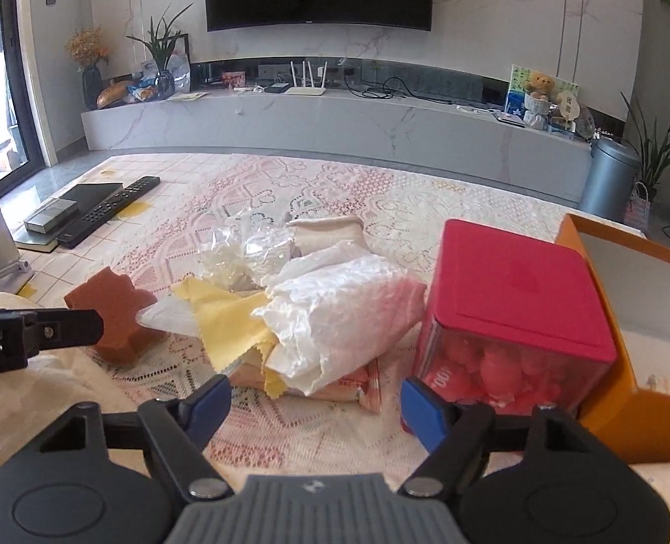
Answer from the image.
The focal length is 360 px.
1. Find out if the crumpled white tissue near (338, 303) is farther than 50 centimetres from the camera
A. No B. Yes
A. No
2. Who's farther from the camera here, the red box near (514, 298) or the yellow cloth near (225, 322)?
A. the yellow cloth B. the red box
A. the yellow cloth
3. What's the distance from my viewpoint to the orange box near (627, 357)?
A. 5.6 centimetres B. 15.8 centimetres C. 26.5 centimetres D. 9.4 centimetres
B. 15.8 centimetres
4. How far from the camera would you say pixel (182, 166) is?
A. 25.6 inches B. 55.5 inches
A. 25.6 inches
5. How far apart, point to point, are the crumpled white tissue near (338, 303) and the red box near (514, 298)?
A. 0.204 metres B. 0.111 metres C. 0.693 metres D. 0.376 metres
B. 0.111 metres
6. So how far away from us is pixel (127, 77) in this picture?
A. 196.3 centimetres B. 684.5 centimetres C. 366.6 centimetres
A. 196.3 centimetres
